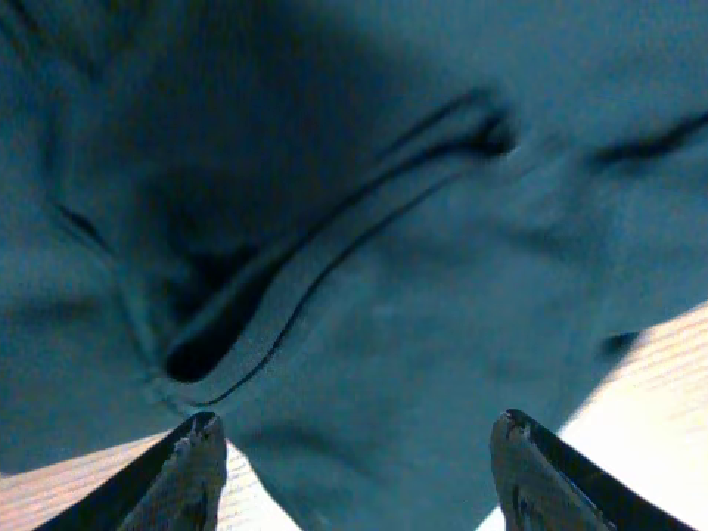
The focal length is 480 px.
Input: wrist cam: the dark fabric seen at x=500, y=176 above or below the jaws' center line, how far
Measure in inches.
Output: 1.0 in up
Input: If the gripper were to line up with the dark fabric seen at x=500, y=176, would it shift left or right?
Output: right
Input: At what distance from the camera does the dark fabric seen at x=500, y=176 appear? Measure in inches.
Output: ~6.9 in
